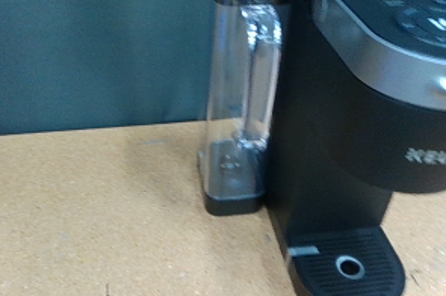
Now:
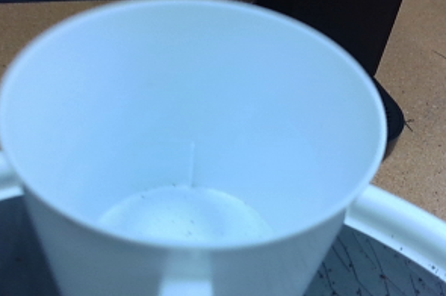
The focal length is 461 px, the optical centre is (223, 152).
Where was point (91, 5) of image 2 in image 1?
[122, 132]
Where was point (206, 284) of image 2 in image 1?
out of view
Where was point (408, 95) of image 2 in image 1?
[417, 239]
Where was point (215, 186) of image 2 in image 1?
out of view
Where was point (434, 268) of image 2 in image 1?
out of view
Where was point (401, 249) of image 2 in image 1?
out of view
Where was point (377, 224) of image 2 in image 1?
out of view
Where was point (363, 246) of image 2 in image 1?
out of view
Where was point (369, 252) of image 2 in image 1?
out of view
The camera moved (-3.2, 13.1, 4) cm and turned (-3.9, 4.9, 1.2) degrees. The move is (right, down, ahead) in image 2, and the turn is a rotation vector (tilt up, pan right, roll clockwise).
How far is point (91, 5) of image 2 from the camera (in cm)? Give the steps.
Match in image 1: (122, 132)
Lens distortion: small
Without the rotation = (122, 132) rotated by (3.9, -4.9, -1.2) degrees = (78, 102)
Parallax in y = 102 - 5 = 97 px
Pixels from centre = 102 - 152 = -50 px
Depth = (focal length * move down - pixels from centre * move ahead) / parallax = (461 * 13.1 - (-50) * 4) / 97 = (6039.1 - (-200)) / 97 = 6239.1 / 97 = 64.3 cm
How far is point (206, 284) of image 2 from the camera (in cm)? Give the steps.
Match in image 1: out of view, so can't triangulate
Depth by eye: about 6.9 cm
